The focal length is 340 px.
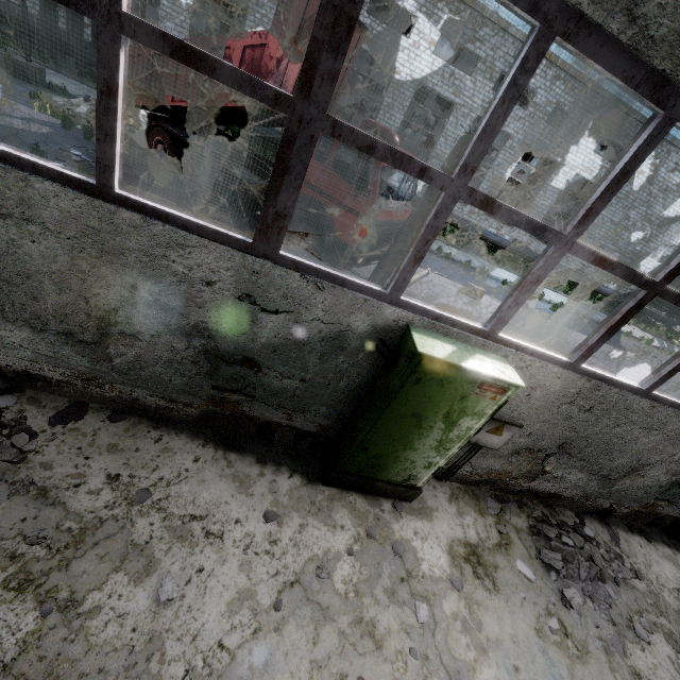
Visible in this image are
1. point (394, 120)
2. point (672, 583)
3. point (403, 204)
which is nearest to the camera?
point (672, 583)

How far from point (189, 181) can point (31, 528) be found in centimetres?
1014

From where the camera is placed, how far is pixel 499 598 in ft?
14.4

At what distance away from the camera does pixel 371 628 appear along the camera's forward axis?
3.56 metres

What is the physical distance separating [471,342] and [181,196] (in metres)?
9.99

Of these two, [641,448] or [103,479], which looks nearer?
[103,479]

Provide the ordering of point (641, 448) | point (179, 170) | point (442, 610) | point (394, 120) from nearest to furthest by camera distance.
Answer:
point (442, 610) → point (641, 448) → point (179, 170) → point (394, 120)

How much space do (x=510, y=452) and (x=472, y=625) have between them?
2.29 m

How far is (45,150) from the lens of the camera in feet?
29.8

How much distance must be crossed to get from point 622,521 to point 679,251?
585 cm

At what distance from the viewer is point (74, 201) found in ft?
9.27

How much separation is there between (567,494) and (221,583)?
5881 millimetres

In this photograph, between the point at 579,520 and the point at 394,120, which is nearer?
the point at 579,520

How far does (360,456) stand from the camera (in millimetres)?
4309

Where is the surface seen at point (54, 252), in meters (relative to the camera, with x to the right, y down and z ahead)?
(-2.58, -0.79, 3.07)

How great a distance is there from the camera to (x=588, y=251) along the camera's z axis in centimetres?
334

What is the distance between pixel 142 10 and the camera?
105 ft

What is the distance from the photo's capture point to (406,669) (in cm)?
340

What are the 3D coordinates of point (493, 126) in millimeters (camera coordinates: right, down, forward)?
(1210, -1679, 2680)

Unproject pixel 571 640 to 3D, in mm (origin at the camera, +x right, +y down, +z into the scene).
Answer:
(2955, 3838, 4348)

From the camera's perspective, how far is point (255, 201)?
9.71 meters

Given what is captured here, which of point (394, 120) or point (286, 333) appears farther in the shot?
point (394, 120)

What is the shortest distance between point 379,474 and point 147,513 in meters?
2.74
